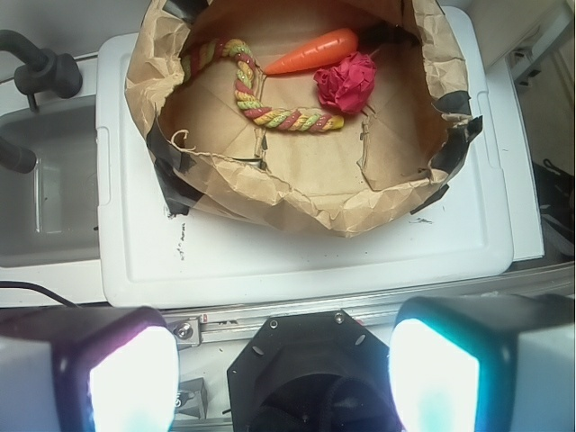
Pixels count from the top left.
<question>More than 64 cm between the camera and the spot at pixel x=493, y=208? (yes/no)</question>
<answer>no</answer>
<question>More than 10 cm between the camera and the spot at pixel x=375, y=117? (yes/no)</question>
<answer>yes</answer>
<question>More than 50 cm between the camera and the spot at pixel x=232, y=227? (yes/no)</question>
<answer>no</answer>
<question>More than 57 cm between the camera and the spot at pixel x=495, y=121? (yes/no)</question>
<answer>no</answer>
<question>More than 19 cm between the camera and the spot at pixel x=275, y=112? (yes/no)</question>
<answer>yes</answer>
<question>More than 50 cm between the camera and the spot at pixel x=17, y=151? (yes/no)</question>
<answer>no</answer>
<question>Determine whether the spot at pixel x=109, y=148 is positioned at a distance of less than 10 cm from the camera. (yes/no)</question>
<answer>no</answer>
